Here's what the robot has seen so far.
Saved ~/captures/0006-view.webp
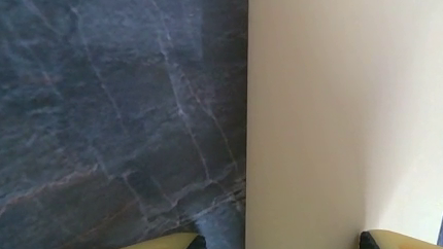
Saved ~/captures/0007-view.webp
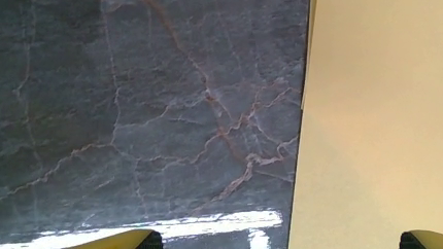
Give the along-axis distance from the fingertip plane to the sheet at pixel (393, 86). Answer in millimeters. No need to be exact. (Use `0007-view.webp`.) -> The sheet at pixel (393, 86): 83 mm.
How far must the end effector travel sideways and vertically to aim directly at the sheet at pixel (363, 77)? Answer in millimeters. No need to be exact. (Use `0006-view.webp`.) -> Go 20 mm right and 33 mm up.
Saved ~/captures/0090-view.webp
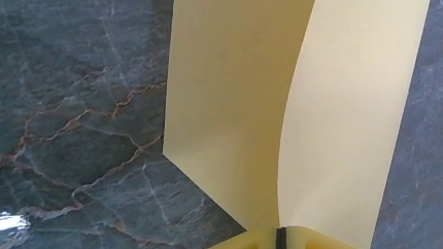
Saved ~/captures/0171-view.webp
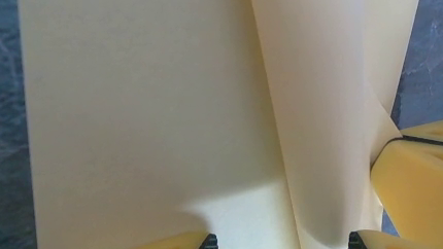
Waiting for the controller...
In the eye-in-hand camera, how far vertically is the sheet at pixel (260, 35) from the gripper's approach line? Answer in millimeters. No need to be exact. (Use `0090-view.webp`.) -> You need 38 mm up.
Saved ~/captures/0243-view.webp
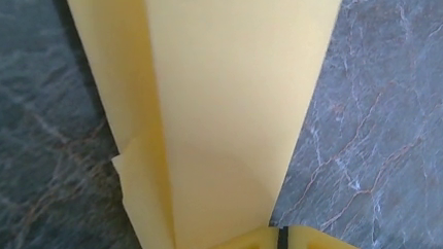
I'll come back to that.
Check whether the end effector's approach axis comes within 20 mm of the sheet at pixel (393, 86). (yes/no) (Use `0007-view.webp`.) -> No.
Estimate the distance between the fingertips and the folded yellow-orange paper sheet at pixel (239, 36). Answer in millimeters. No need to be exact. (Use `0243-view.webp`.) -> 51 mm.
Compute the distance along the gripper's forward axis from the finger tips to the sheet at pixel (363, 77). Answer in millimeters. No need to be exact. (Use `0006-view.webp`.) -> 22 mm more.
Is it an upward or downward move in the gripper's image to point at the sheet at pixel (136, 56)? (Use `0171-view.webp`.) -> Nudge it up.
